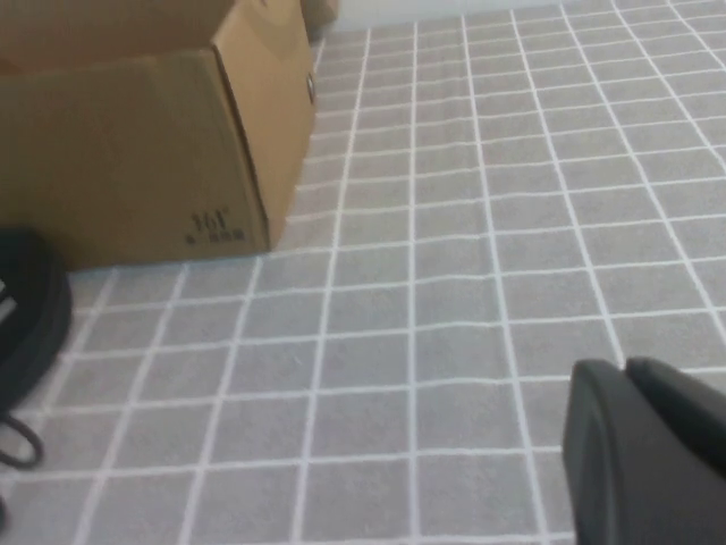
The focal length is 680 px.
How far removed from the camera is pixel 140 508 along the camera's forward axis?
0.298m

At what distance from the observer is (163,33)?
0.557 metres

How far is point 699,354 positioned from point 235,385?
0.720 feet

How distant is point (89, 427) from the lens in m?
0.340

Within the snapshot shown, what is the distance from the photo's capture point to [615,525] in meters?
0.073

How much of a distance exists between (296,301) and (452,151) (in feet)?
0.595

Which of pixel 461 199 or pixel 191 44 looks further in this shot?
pixel 191 44

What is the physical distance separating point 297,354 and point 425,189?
165 millimetres

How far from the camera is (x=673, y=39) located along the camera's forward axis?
1.944ft

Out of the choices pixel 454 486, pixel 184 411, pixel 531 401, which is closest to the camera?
pixel 454 486

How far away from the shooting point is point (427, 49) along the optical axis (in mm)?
653

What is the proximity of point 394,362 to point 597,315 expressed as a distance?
0.104m

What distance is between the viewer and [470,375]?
32.4 cm

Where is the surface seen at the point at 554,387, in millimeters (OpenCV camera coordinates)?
(91, 48, 310)

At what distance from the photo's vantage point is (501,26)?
672 millimetres

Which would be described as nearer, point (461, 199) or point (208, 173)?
point (208, 173)

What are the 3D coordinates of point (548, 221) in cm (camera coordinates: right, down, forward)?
(11.7, -3.5, 41.0)

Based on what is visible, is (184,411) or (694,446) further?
(184,411)

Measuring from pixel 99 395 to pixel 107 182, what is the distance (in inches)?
5.00

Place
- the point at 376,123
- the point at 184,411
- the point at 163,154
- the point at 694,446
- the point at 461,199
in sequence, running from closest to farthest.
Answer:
the point at 694,446 < the point at 184,411 < the point at 163,154 < the point at 461,199 < the point at 376,123

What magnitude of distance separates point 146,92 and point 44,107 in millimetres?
60

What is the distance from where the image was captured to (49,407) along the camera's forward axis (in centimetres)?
35.6

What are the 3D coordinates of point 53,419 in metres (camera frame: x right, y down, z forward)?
(-0.152, 0.070, 0.349)
